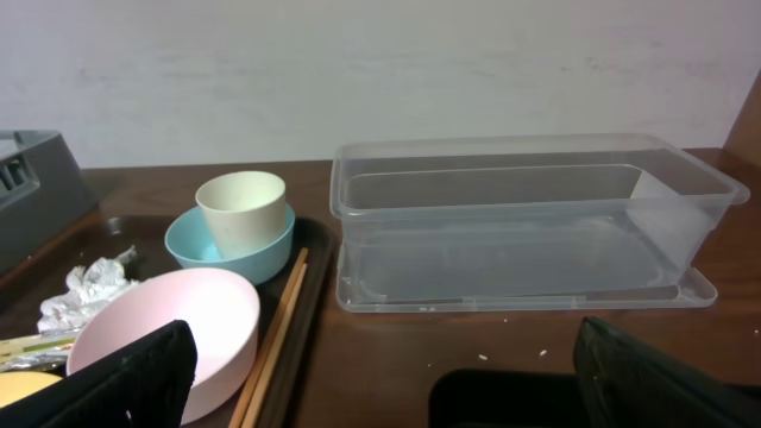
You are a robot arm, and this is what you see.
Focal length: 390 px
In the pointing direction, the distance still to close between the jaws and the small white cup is 27 centimetres.
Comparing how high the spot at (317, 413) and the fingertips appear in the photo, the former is lower.
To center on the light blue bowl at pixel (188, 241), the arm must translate left.
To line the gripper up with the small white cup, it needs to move 13 centimetres left.
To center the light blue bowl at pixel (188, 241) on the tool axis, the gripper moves 18 centimetres left and 11 centimetres down.
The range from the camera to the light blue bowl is 37 centimetres.
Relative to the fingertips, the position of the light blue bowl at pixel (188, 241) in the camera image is higher.
